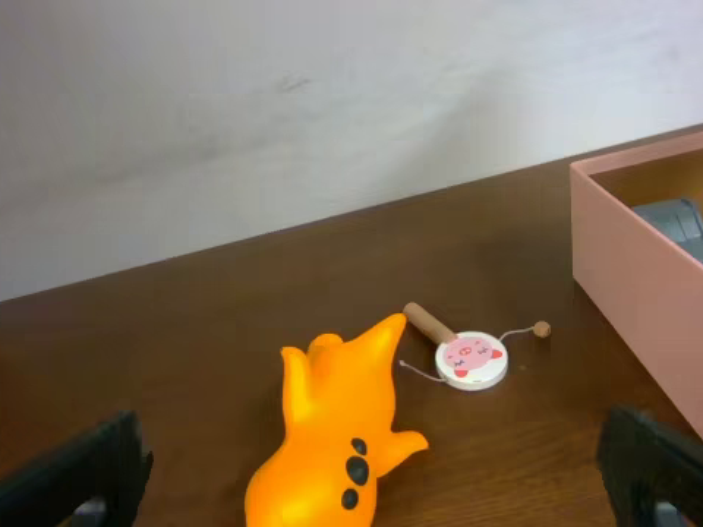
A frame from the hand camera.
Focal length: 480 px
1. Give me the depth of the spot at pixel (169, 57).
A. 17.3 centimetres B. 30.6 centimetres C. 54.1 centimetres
C.
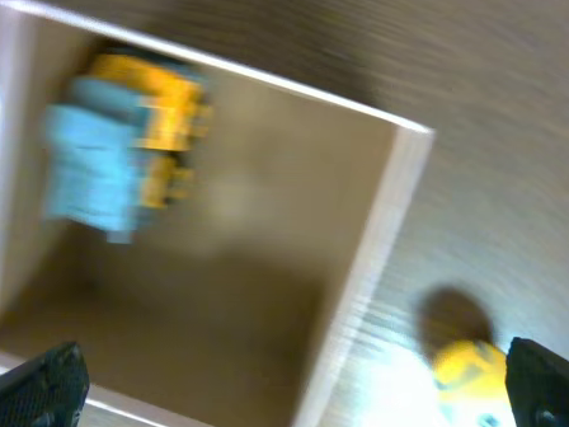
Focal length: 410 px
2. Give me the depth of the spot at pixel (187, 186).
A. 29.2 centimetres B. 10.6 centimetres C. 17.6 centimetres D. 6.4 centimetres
A.
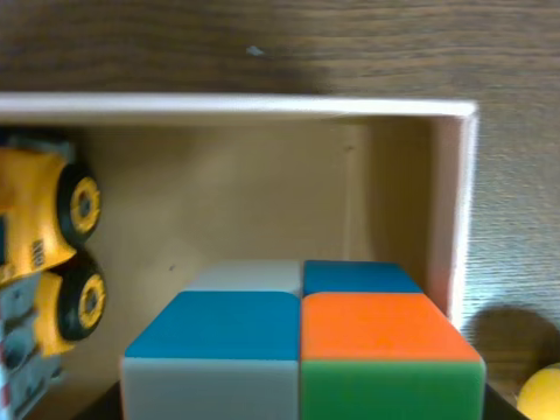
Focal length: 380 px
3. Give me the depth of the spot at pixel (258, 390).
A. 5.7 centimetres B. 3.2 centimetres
A.
